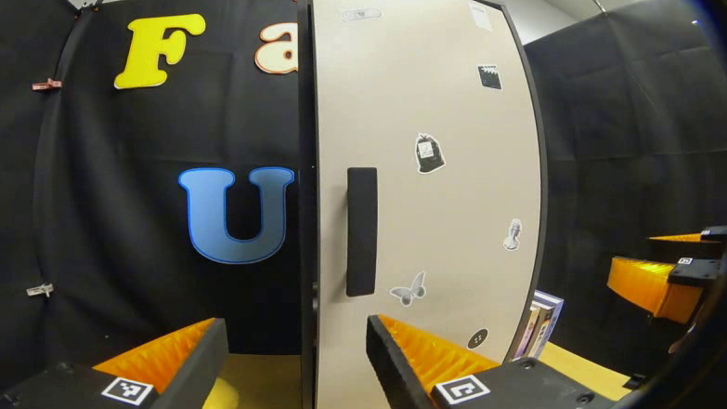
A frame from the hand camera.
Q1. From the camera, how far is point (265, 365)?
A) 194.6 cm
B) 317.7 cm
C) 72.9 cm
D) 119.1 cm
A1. C

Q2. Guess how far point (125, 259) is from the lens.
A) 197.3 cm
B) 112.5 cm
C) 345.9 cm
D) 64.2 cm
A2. D

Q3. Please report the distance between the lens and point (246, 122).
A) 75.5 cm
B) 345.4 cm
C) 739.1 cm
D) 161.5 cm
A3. A

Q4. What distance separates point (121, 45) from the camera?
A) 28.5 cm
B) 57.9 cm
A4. B

